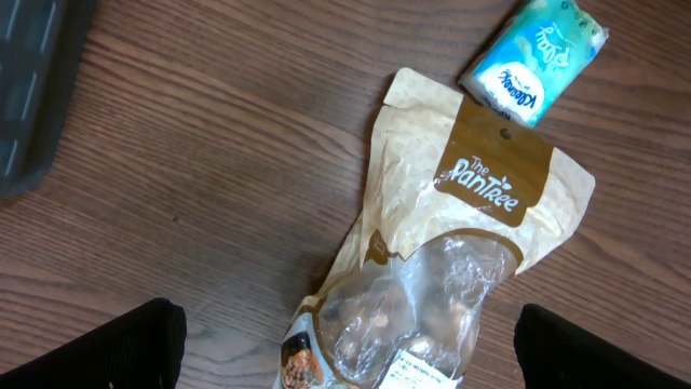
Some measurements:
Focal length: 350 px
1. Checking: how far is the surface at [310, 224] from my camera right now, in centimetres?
It's about 24.1 cm away.
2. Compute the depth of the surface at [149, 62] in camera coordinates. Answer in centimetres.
It's about 22.3 cm away.
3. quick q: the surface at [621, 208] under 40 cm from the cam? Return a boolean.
True
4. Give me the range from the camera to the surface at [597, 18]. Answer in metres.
The camera is 0.237 m from the surface at [597, 18].
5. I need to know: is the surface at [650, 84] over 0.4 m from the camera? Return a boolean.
False
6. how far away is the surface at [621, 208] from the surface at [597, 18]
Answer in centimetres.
~13.3 cm
